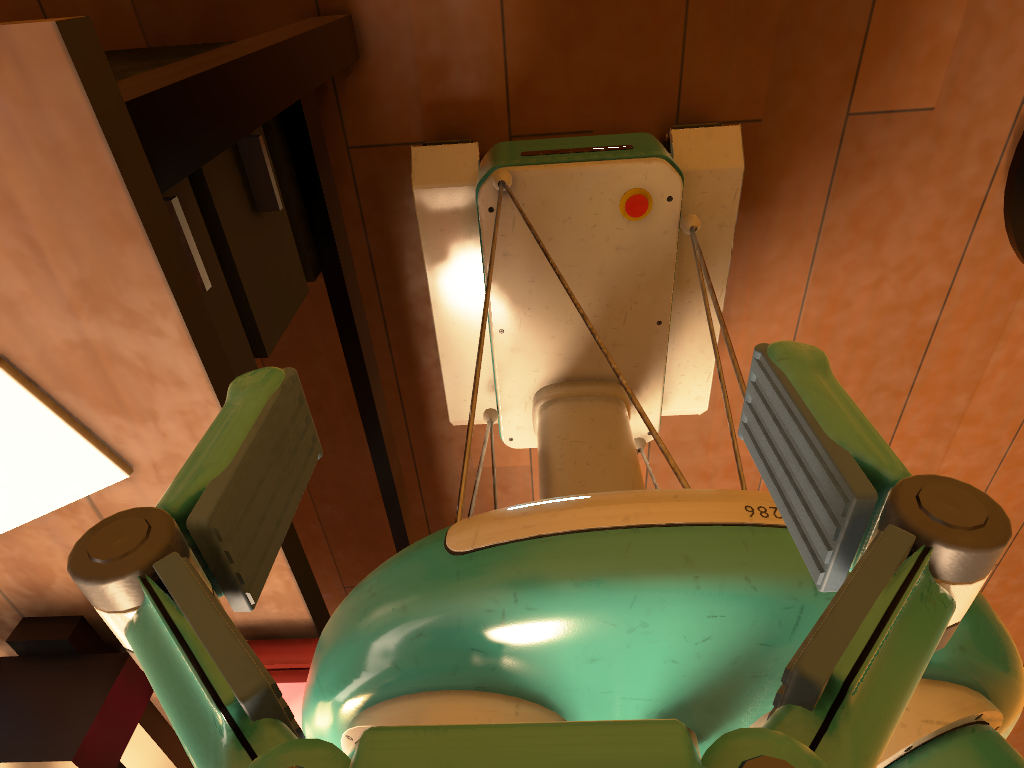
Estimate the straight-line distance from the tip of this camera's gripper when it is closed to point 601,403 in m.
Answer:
0.893

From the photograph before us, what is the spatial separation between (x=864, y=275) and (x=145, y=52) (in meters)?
1.264

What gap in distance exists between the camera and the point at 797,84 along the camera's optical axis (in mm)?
985

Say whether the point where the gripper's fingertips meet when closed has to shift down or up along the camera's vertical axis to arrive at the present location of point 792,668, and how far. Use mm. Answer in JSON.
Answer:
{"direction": "down", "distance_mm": 30}

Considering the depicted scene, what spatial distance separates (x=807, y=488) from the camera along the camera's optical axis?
0.346 ft

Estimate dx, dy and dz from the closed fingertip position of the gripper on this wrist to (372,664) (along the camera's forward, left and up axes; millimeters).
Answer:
(247, 90, -173)

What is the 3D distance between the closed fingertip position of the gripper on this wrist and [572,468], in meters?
0.773

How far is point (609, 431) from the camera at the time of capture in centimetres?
95.9

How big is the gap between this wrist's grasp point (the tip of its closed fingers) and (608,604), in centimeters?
25.0

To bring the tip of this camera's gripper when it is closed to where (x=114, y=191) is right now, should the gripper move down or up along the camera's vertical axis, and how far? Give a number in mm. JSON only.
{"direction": "up", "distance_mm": 113}

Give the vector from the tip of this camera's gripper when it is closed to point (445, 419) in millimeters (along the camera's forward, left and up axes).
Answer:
(1256, 155, -78)

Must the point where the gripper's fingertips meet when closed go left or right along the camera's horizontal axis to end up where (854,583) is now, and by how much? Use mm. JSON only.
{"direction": "right", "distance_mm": 42}

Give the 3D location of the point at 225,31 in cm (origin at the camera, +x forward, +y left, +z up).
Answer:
(94.8, 44.5, 54.7)

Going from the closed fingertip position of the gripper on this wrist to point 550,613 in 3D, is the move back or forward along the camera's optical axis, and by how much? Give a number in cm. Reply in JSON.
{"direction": "forward", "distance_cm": 21.6}

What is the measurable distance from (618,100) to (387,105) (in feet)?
1.248

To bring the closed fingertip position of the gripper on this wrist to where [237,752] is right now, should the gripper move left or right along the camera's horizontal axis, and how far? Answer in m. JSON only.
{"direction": "left", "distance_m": 0.036}

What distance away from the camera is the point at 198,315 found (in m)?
0.415

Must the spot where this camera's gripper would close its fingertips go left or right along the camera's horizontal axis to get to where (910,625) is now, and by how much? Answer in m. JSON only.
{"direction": "right", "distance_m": 0.049}

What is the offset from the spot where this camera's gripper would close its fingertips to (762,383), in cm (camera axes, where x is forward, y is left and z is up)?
(-1.4, -4.7, 0.3)

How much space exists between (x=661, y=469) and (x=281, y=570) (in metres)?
1.092
